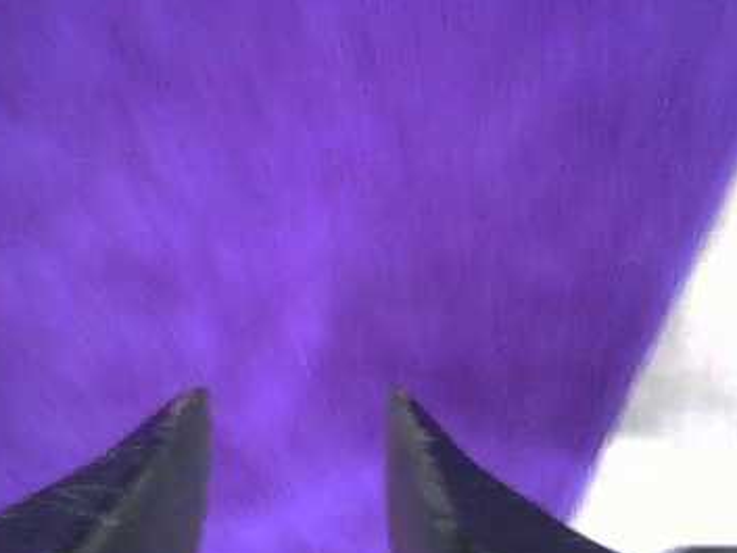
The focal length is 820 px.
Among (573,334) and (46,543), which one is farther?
(573,334)

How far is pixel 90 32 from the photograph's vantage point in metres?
0.18

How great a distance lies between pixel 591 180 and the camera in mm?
173

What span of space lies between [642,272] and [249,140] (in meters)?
0.09

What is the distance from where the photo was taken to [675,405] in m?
0.19

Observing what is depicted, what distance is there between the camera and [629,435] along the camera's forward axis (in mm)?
192

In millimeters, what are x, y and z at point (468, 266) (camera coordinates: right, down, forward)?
(21, -2, 180)

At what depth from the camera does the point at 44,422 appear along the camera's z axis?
0.695 feet

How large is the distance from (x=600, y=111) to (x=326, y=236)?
63mm

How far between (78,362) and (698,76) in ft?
0.51

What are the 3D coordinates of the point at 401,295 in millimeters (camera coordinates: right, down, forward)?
(7, 4, 185)

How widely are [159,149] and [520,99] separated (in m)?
0.08

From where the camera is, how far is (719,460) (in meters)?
0.19

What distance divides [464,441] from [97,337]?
0.308 feet

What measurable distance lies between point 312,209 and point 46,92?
0.07 meters

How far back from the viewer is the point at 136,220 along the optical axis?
7.52 inches

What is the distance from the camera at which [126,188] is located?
18.9cm

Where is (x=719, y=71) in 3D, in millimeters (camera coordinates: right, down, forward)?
(68, -40, 166)

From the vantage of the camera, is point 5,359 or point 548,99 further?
point 5,359

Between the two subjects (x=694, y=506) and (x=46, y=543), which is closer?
(x=46, y=543)

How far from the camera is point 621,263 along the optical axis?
0.18m

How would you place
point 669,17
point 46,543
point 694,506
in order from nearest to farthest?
1. point 46,543
2. point 669,17
3. point 694,506

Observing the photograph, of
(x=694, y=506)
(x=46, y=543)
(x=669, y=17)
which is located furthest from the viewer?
(x=694, y=506)
